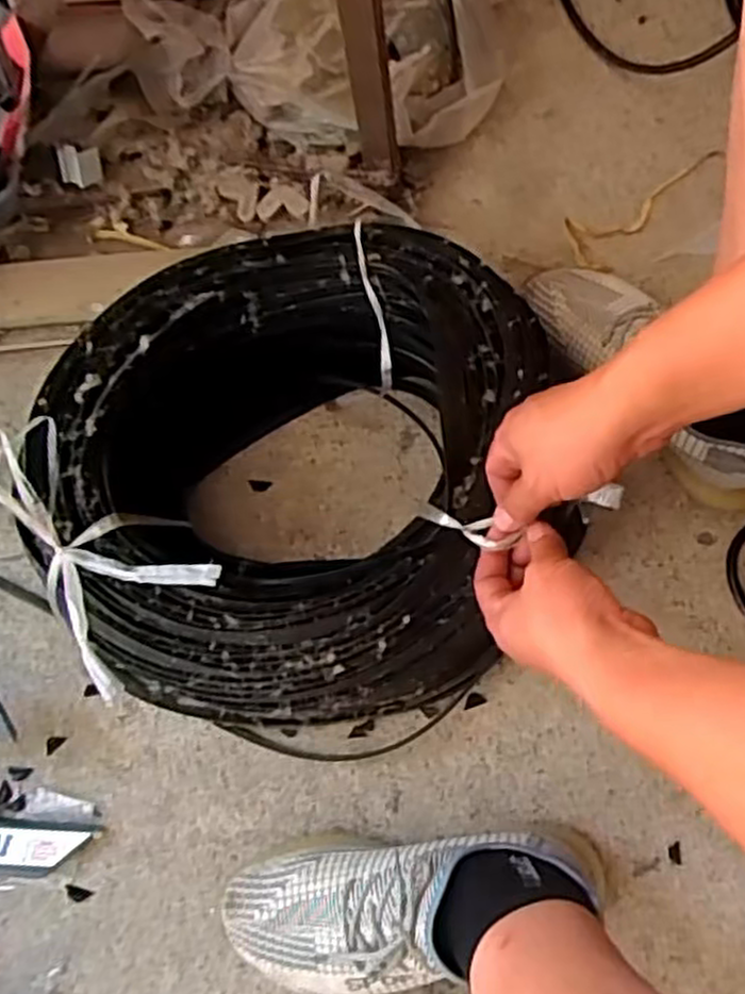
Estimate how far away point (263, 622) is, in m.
0.588
